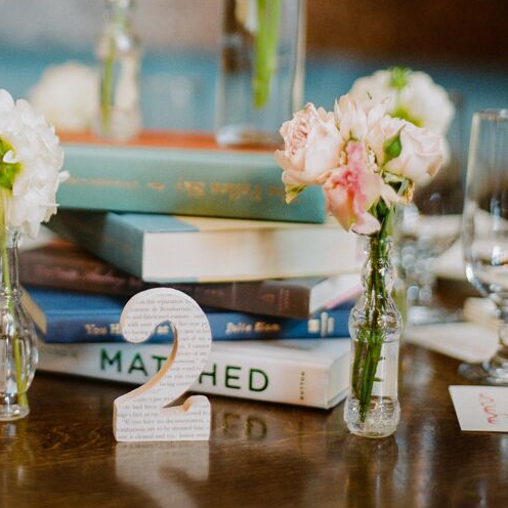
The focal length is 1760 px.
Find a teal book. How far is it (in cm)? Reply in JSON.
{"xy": [208, 246], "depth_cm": 113.2}
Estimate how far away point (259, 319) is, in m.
1.141
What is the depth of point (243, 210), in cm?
115.4
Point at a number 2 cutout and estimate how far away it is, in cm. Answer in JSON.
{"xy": [170, 377], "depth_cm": 104.1}
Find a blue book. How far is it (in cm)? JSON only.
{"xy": [107, 321], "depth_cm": 113.7}
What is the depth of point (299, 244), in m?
1.148
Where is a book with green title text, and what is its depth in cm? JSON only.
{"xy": [222, 368], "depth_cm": 112.0}
